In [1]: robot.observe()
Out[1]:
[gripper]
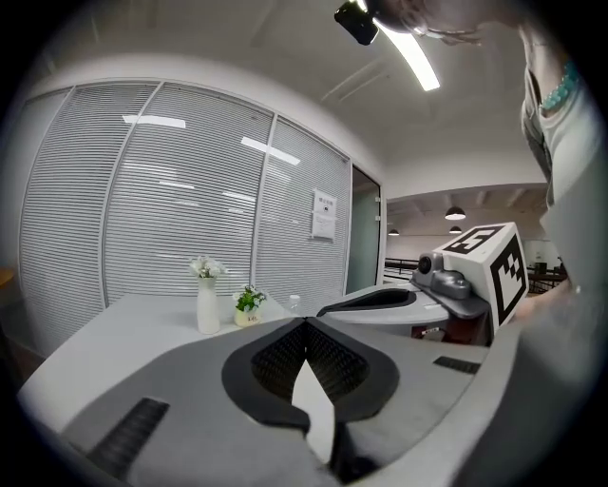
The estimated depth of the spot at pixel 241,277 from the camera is 103 centimetres.
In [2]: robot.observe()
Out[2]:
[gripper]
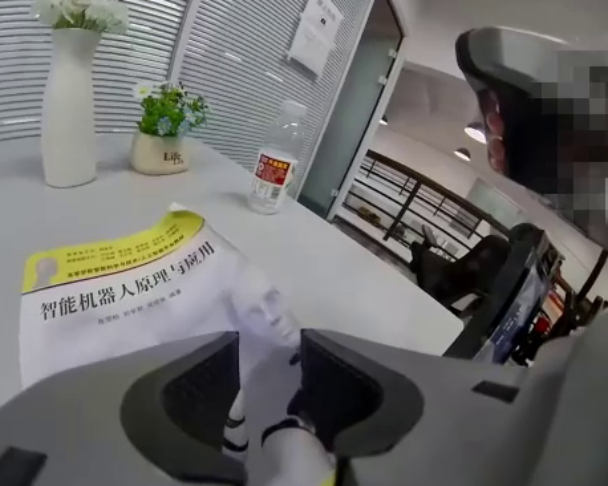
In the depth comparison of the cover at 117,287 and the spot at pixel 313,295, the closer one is the cover at 117,287.
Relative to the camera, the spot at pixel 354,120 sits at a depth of 204 centimetres.
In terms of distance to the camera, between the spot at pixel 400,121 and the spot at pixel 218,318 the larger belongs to the spot at pixel 400,121.
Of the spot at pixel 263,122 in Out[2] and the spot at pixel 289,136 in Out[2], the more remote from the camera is the spot at pixel 263,122 in Out[2].
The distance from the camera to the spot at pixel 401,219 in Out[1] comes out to 380 centimetres.
